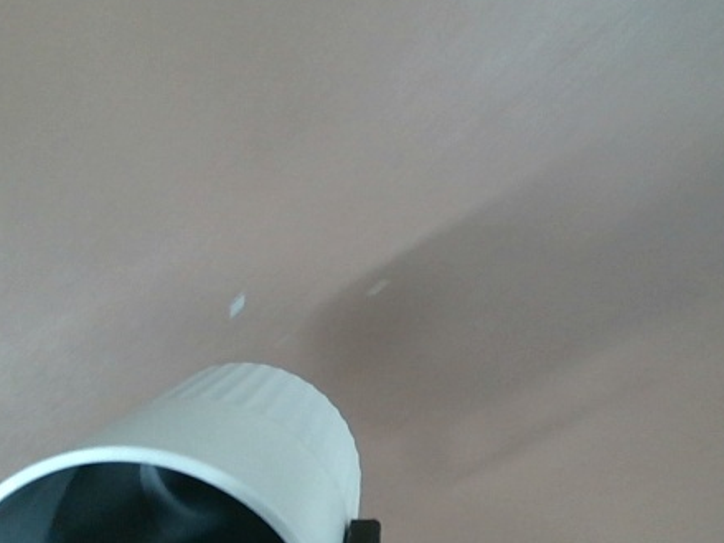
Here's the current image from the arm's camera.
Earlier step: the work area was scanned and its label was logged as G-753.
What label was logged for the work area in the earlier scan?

The label logged for the work area was G-753.

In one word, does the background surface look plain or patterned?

Plain

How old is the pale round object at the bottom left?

Can't tell from the photo

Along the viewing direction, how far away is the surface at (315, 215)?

Estimated at 28.1 centimeters.

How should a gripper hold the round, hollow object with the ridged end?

Gently, around its outer sides

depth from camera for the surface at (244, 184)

The surface at (244, 184) sits about 28.1 centimeters away.

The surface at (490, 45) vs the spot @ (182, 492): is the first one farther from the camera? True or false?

true

